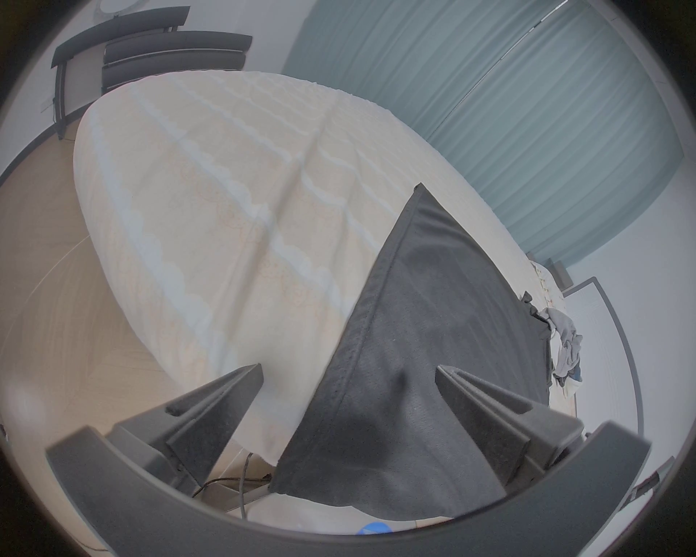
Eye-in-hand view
- camera-to-spot at [360, 174] distance (meters): 0.237
- depth of the spot at [485, 332] (meters): 0.211
- closer to camera (the spot at [400, 393] vs the spot at [327, 256]): spot at [400, 393]
- camera range to the spot at [371, 155] (meters): 0.298
- distance from camera to the spot at [287, 241] (meters): 0.130
